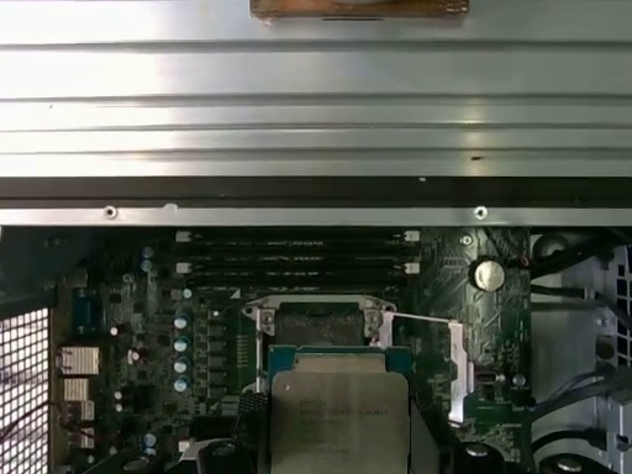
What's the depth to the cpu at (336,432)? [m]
0.153 metres.
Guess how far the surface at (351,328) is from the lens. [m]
0.328 metres.
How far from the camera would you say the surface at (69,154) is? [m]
0.350 metres.
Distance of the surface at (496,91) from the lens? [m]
0.356 metres.
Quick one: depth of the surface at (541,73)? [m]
0.356 metres.
